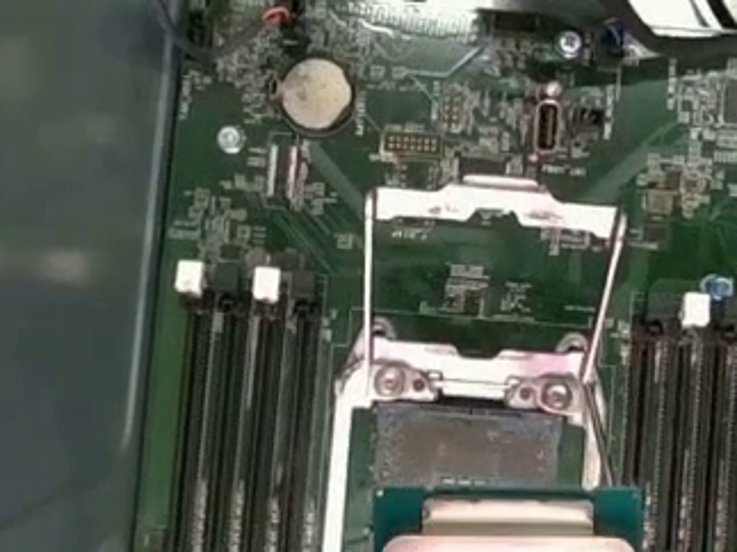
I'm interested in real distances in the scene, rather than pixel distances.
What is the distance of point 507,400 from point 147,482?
0.338 feet

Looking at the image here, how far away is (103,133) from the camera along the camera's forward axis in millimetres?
219

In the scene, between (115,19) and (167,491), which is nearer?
(115,19)

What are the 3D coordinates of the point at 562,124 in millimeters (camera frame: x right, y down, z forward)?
(53, -41, 242)

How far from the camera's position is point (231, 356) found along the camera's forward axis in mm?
258

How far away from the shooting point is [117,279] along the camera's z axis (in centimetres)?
23.8

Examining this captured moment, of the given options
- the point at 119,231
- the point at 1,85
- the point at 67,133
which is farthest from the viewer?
the point at 119,231

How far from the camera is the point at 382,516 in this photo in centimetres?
15.2

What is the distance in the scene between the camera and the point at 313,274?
246mm

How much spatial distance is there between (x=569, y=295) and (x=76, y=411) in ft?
0.433

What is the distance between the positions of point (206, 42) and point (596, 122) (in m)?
0.113

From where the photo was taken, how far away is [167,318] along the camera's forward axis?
262mm

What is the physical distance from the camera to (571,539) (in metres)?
0.145

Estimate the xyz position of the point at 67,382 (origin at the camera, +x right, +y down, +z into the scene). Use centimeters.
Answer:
(-6.8, 2.4, 21.3)

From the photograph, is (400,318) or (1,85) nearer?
(1,85)

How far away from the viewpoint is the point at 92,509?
9.26 inches

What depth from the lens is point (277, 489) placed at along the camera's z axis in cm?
25.8

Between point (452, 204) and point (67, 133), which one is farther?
point (452, 204)

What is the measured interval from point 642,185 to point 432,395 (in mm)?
84

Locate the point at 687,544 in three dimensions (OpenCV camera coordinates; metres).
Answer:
(0.089, 0.074, 0.248)

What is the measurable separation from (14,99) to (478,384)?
0.139 m

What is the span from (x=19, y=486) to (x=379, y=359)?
0.097 m

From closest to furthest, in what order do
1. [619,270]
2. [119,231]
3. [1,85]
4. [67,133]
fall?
1. [1,85]
2. [67,133]
3. [119,231]
4. [619,270]
